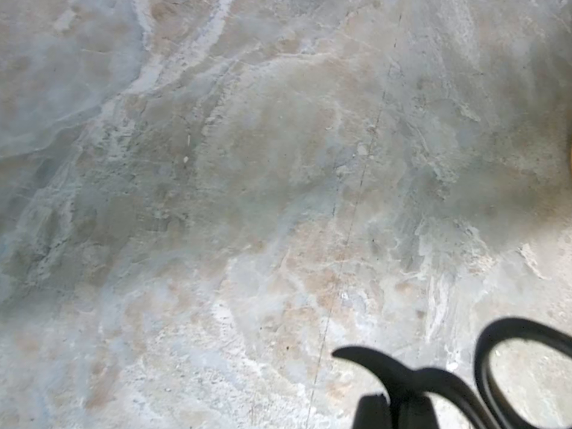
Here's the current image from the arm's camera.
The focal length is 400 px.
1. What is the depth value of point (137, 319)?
approximately 20.1 centimetres
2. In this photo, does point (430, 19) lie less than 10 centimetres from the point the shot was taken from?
no
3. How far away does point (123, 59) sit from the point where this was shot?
approximately 21.1 centimetres
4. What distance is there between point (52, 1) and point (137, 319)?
approximately 13.8 centimetres
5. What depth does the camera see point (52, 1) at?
approximately 21.0 centimetres
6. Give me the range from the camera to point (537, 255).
approximately 22.3 centimetres
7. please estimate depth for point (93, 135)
approximately 20.6 centimetres
